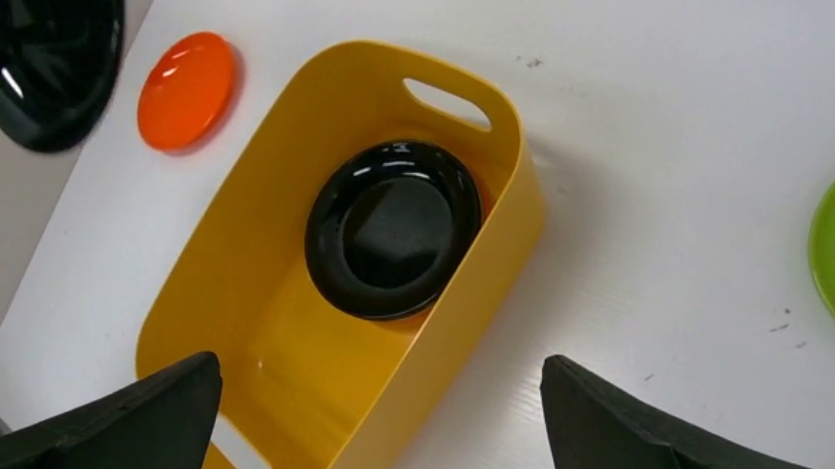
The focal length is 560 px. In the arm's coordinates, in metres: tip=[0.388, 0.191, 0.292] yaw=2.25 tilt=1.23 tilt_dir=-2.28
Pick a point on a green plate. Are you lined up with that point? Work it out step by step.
Green plate: pixel (824, 250)
Going straight down, the gripper lands at: (579, 433)
Error right in the image ≈ 0.154 m
Error up in the image ≈ 0.100 m
Image right, in the arm's axes = (cos(yaw), sin(yaw)) = (cos(2.25), sin(2.25)) = (-0.628, 0.778)
Image up, in the arm's axes = (-sin(yaw), cos(yaw)) = (-0.778, -0.628)
Move = error right * image right + error up * image up = 0.154 * (-0.628, 0.778) + 0.100 * (-0.778, -0.628) = (-0.175, 0.057) m
New position = tip + move = (0.388, 0.191) + (-0.175, 0.057) = (0.213, 0.248) m
Length of the move = sqrt((-0.175)^2 + 0.057^2) = 0.184 m
Lined up (within 0.02 m)? 0.184 >= 0.02, so no
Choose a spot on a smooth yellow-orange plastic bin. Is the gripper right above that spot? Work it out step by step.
Smooth yellow-orange plastic bin: pixel (328, 393)
Going straight down, the gripper lands at: (579, 433)
Error right in the image ≈ -0.201 m
Error up in the image ≈ 0.038 m
Image right, in the arm's axes = (cos(yaw), sin(yaw)) = (cos(2.25), sin(2.25)) = (-0.628, 0.778)
Image up, in the arm's axes = (-sin(yaw), cos(yaw)) = (-0.778, -0.628)
Move = error right * image right + error up * image up = -0.201 * (-0.628, 0.778) + 0.038 * (-0.778, -0.628) = (0.097, -0.180) m
New position = tip + move = (0.388, 0.191) + (0.097, -0.180) = (0.485, 0.011) m
Length of the move = sqrt(0.097^2 + (-0.180)^2) = 0.204 m
Lined up (within 0.02 m)? 0.204 >= 0.02, so no
